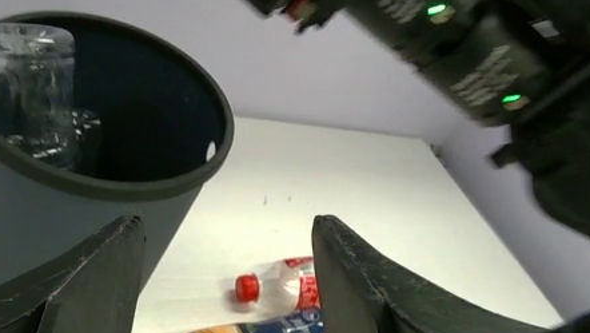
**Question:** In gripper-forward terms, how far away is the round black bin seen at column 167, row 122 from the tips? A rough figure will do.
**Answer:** around 23 cm

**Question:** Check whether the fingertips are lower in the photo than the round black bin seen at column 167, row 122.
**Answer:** yes

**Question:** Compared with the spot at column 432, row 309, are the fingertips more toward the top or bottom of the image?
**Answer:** top

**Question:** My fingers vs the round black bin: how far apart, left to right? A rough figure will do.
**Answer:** 6 cm left

